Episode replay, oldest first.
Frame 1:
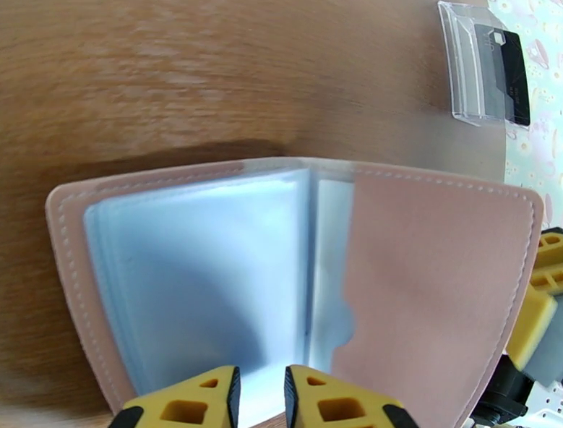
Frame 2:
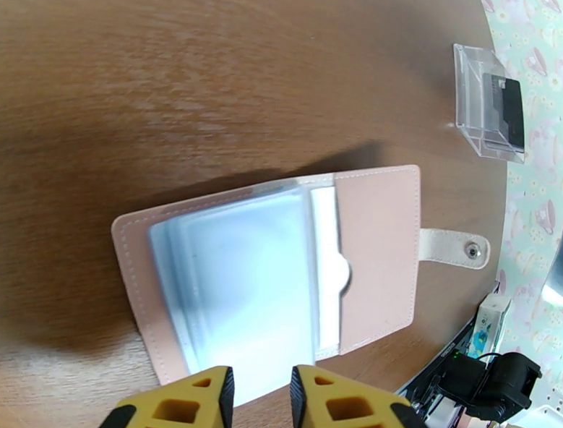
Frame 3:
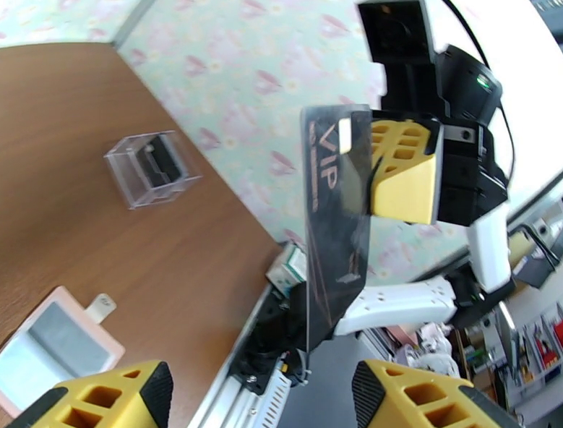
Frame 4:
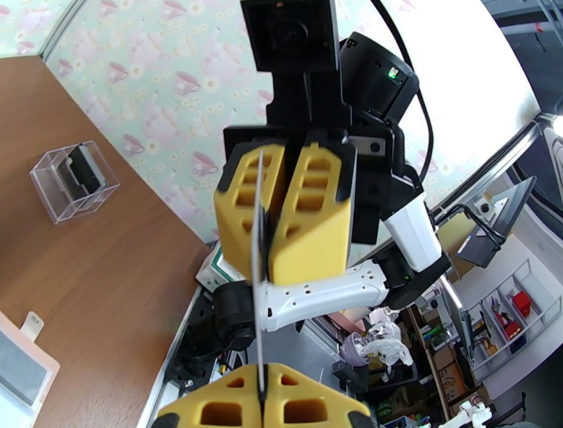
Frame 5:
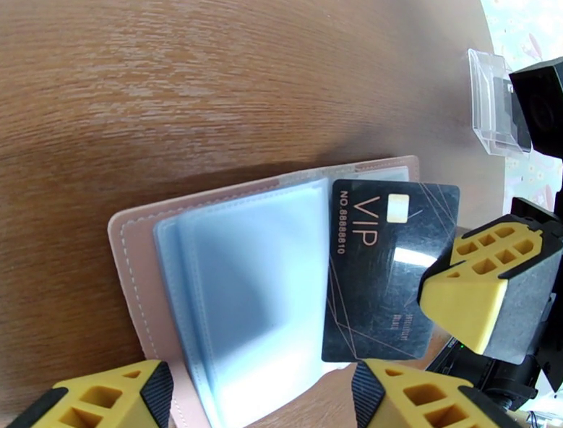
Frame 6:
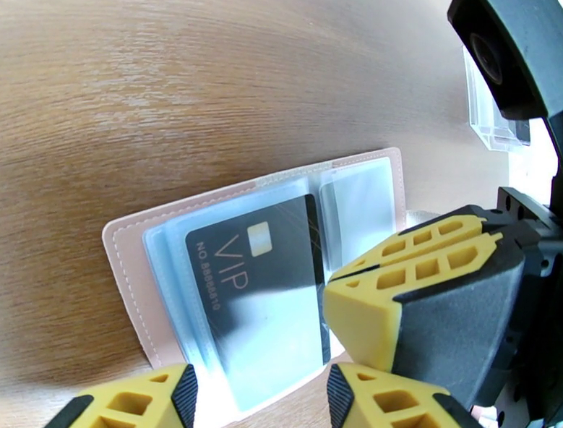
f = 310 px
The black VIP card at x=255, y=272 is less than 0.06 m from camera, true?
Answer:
no
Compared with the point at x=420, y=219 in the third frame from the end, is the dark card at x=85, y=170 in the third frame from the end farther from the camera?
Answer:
yes
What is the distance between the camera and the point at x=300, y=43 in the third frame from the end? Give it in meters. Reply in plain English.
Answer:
That's 0.120 m.
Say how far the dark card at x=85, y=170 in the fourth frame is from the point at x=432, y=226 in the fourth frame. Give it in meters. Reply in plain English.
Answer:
I get 0.500 m.
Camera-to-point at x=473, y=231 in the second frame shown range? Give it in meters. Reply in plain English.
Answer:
The point at x=473, y=231 in the second frame shown sits about 0.302 m away.
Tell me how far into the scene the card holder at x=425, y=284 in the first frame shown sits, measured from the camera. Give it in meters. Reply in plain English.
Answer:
Depth: 0.074 m.
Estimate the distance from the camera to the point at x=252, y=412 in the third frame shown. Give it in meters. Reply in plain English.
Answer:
It's about 0.351 m away.
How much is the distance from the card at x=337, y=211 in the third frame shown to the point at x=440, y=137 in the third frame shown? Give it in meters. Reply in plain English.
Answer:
My estimate is 0.088 m.
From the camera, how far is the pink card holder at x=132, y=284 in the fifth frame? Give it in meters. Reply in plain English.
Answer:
I'd say 0.077 m.
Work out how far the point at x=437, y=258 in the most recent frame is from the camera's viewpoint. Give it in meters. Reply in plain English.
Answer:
Around 0.078 m.
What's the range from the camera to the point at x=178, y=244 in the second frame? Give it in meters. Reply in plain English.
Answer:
0.102 m from the camera.
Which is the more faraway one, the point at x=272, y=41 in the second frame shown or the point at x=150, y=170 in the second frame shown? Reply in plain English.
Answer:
That would be the point at x=272, y=41 in the second frame shown.
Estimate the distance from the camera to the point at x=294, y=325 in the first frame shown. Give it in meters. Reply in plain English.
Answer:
Depth: 0.110 m.
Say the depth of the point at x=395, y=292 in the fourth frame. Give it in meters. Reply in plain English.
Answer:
I'd say 0.426 m.
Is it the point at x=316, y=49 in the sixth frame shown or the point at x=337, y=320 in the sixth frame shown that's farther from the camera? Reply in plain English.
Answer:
The point at x=316, y=49 in the sixth frame shown is further away.
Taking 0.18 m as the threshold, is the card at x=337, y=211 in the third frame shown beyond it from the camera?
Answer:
no
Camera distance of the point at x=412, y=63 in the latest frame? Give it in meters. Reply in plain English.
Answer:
The camera is 0.184 m from the point at x=412, y=63 in the latest frame.
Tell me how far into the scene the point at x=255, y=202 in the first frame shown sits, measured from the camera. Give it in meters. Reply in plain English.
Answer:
Somewhere near 0.092 m.
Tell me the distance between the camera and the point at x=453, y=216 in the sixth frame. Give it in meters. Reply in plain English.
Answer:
Around 0.100 m.
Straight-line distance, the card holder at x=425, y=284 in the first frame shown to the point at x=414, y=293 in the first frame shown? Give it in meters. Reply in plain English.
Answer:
The distance is about 0.005 m.
